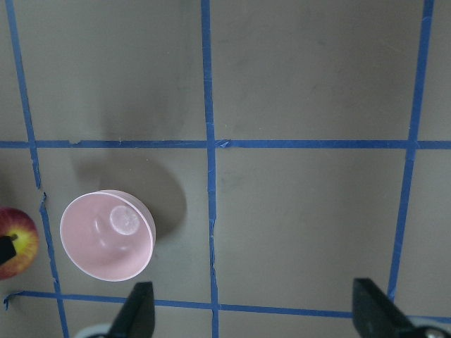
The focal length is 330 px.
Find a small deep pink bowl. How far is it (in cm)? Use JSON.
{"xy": [107, 227], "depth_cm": 46.1}
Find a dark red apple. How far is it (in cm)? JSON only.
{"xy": [17, 228], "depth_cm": 35.2}
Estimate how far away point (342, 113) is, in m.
0.378
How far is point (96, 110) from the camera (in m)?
0.415
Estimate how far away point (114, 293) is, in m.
0.490
